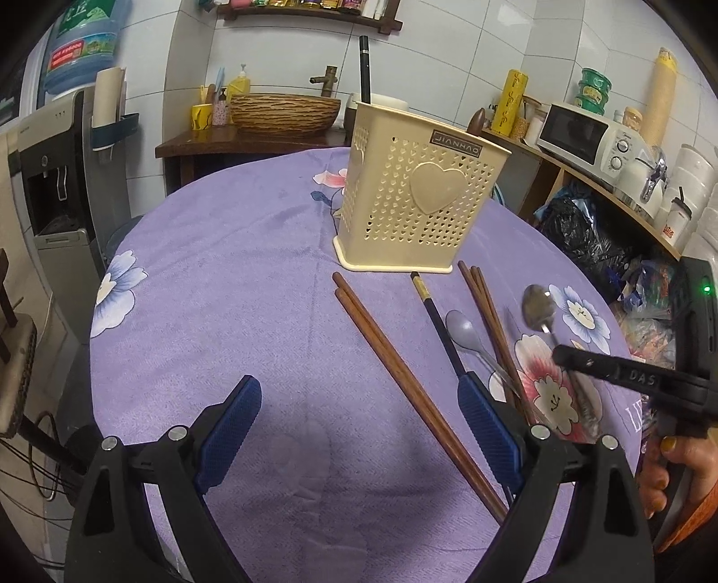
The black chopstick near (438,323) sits 23.5 cm from the camera.
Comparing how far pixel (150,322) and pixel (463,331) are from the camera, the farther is pixel (463,331).
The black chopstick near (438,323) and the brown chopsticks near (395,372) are 7.1 cm apart.
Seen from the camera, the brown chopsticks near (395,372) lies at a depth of 18.8 cm.
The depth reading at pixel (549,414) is 18.5 cm.
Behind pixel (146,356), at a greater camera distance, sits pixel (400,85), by 81.3 cm.
